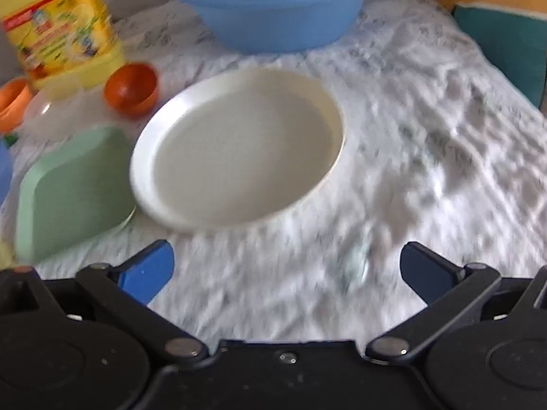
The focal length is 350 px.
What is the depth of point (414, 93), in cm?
32.4
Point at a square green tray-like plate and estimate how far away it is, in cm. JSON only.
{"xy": [76, 196], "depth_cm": 29.8}
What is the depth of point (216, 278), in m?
0.231
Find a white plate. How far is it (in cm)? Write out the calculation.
Position in the image: (244, 142)
Edges: (131, 183), (340, 114)
Size in pixels = √((340 − 131)² + (183 − 114)²) = 220 px
Actual size ≈ 18.9 cm
Distance from the camera = focal length × actual size / size in pixels = 350 × 18.9 / 220 = 30.1 cm
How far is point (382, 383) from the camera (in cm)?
4.7
